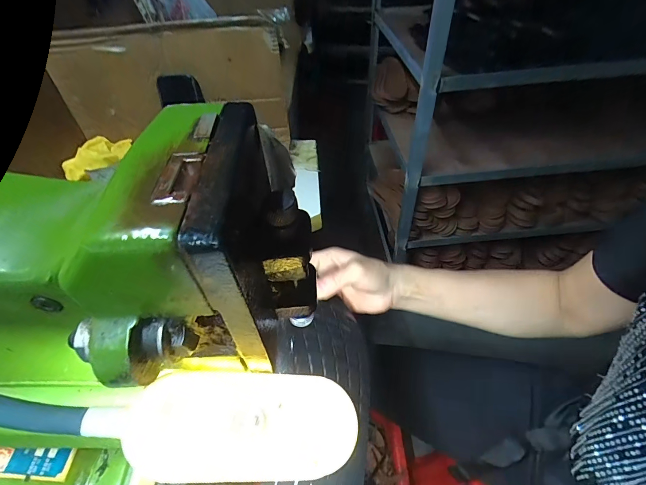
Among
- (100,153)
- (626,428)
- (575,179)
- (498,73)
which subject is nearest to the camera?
(626,428)

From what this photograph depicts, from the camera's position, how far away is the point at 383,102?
1171mm

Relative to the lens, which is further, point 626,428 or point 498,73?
point 498,73

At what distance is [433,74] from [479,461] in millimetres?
673

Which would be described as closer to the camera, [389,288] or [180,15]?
[389,288]

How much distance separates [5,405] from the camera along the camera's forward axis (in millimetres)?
100

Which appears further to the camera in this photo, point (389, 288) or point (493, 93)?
point (493, 93)

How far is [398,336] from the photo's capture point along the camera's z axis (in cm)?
71.4

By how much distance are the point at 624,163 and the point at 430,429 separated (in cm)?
83.5

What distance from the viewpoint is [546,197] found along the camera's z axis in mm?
1009

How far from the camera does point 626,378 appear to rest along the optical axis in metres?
0.25

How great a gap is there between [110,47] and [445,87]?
69.6 centimetres

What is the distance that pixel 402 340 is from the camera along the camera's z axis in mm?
716

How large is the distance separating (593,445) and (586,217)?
989 mm

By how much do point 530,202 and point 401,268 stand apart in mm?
836

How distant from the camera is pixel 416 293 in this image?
0.38 m

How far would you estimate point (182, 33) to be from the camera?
27.41 inches

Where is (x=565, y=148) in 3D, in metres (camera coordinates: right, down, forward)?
(0.584, -0.227, 0.798)

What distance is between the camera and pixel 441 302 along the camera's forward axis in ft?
1.27

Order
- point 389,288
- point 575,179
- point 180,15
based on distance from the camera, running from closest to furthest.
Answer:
point 389,288 < point 575,179 < point 180,15

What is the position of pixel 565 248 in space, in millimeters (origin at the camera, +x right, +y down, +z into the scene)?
(874, 20, 1196)

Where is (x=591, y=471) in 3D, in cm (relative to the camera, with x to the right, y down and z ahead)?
(22.2, 19.0, 27.4)

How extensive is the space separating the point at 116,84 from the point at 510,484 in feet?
3.32
